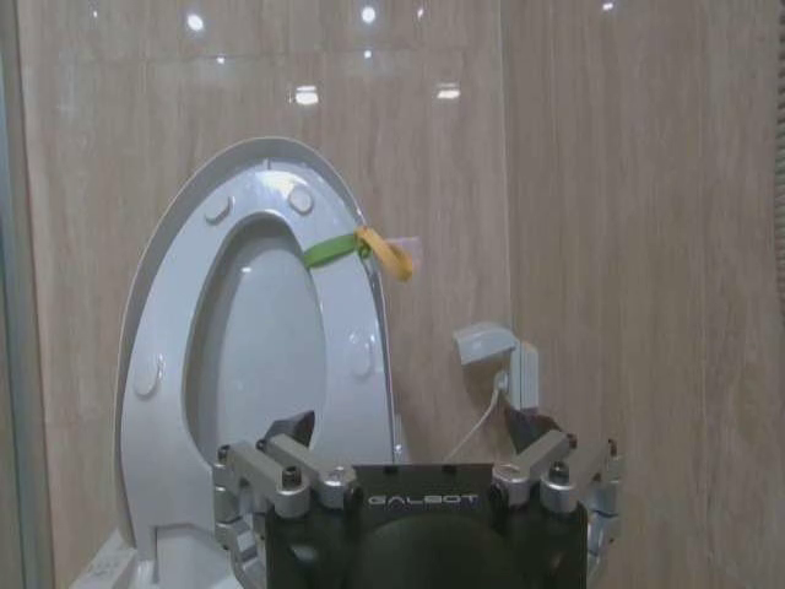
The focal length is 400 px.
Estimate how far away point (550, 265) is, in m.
0.719
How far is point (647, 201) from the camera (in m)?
0.456
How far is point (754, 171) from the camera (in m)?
0.328
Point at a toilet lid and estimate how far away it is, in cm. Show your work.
Position in the image: (241, 340)
Edges: (120, 349), (384, 326)
Size in the image = sqrt((384 - 120)^2 + (349 - 326)^2) = 265 px
Real size: about 37.7 cm
Depth = focal length * real size / size in the image = 400 * 37.7 / 265 = 56.9 cm
